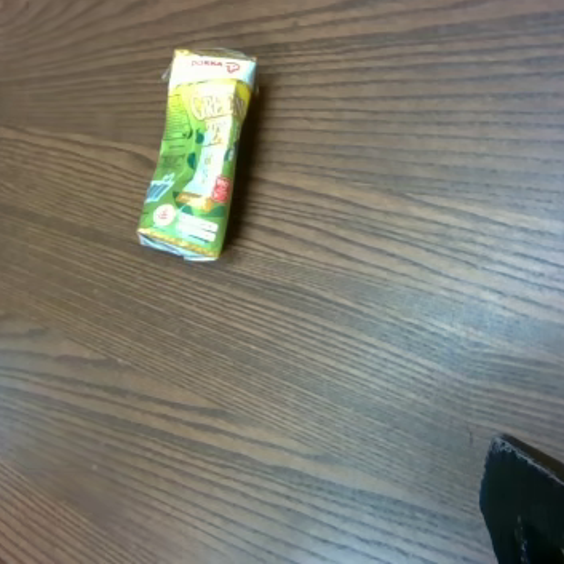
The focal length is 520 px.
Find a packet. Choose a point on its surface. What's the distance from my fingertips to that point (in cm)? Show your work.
Where the fingertips would meet: at (227, 464), depth ≈ 9.5 cm
Packet: at (186, 213), depth ≈ 32.4 cm
Forward = object depth - fingertip depth = 32.4 - 9.5 = 22.9 cm
Right of the fingertips ≈ -2.6 cm
Down from the fingertips ≈ -7.3 cm
Distance = √(forward² + right² + down²) = √(22.9² + (-2.6)² + (-7.3)²) = 24.2 cm
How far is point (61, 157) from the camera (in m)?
0.447
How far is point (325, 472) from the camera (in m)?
0.311
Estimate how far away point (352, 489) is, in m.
0.302
